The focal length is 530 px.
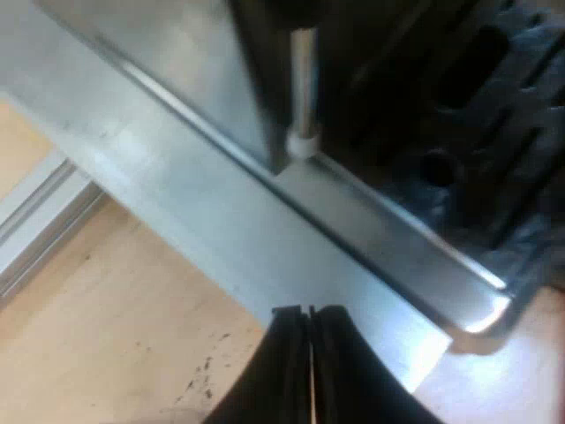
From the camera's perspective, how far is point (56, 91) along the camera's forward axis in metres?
0.268

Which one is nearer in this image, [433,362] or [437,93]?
[433,362]

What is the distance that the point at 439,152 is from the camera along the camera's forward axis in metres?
0.255

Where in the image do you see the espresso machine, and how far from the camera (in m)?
[221, 203], 0.253 m

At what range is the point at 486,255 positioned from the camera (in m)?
0.241

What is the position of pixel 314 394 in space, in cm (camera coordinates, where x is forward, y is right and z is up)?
(9.9, 0.5, -3.1)

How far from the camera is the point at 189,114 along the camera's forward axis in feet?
0.873

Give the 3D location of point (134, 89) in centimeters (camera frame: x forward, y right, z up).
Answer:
(26.9, -7.7, 6.8)

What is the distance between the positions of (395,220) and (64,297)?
0.600 ft

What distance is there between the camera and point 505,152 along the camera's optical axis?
0.834 feet

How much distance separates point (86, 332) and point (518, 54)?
0.265m

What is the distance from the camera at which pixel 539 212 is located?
247 mm

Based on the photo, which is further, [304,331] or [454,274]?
[454,274]

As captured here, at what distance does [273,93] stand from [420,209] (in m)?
0.093

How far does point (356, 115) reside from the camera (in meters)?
0.259

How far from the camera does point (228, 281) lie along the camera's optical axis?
244mm

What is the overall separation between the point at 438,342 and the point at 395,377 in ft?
0.081

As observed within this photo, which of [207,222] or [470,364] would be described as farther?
[470,364]
